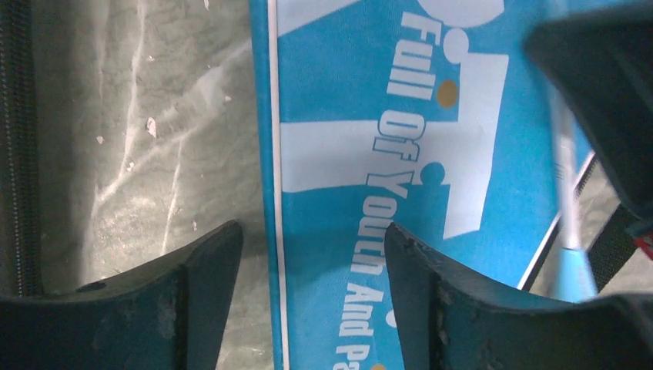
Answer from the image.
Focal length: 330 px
which farther pixel (494, 103) vs pixel (624, 58):
pixel (494, 103)
distant one of pixel (205, 227), pixel (402, 41):
pixel (205, 227)
camera depth of pixel (537, 62):
13.4 centimeters
